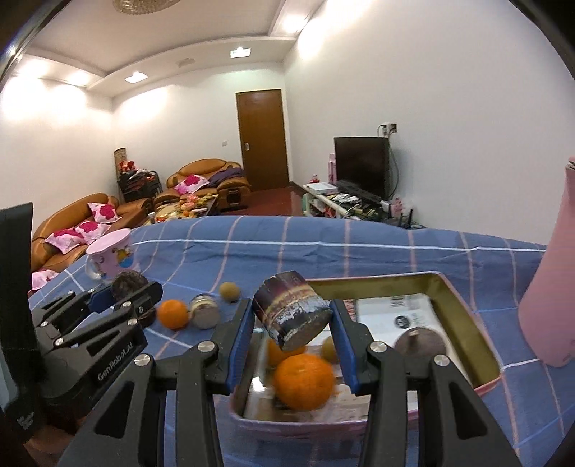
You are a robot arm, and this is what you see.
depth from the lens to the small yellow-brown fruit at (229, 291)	26.6 cm.
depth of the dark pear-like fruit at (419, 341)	13.4 cm.
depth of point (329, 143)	241.5 cm.
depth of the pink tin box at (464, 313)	15.3 cm.
